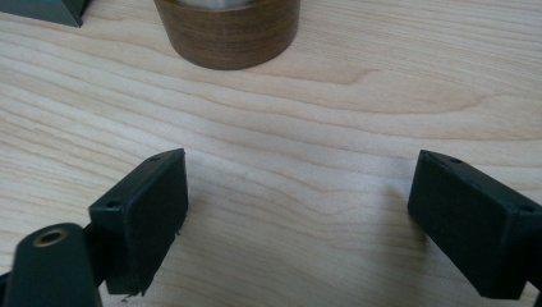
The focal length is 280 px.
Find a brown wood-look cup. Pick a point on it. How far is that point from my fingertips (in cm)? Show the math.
Where the fingertips would meet: at (292, 169), depth ≈ 11.2 cm
Brown wood-look cup: at (228, 39), depth ≈ 11.7 cm
Ahead = object depth − fingertip depth = 11.7 − 11.2 = 0.5 cm
Right of the fingertips ≈ -2.7 cm
Down from the fingertips ≈ -5.5 cm
Straight-line distance = √(ahead² + right² + down²) = √(0.5² + (-2.7)² + (-5.5)²) = 6.1 cm
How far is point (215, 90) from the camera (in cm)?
12.8
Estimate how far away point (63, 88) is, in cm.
13.0
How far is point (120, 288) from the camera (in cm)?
6.2
